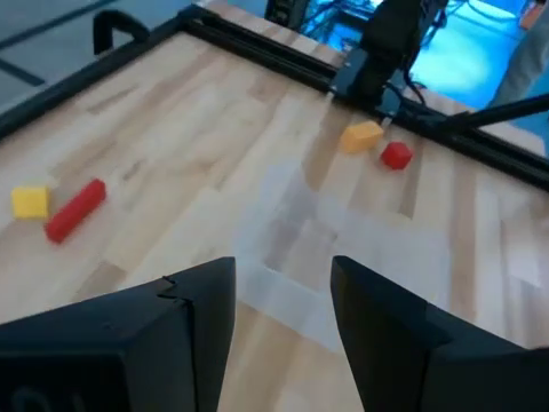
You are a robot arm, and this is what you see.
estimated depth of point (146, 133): 48.4 cm
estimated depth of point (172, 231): 39.4 cm
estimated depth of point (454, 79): 301.0 cm
